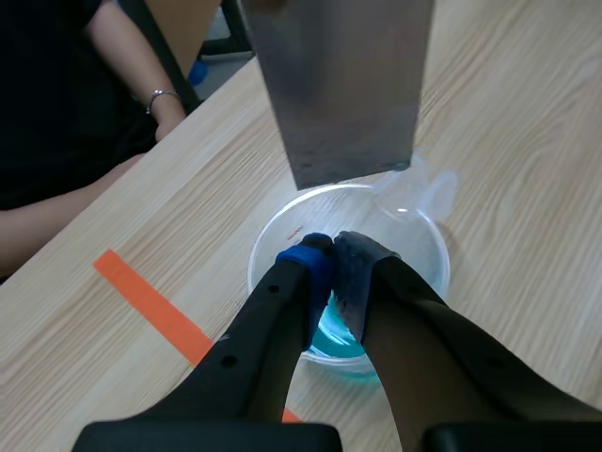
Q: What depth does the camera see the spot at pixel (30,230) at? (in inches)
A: 17.9 inches.
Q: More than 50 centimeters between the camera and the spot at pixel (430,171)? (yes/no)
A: No.
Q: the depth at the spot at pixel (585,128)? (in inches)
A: 11.5 inches.
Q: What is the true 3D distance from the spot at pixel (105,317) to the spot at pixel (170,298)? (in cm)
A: 5.5 centimeters.
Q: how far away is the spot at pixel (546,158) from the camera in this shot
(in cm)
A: 28.4 centimeters.
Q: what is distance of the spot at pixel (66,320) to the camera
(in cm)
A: 29.3 centimeters.
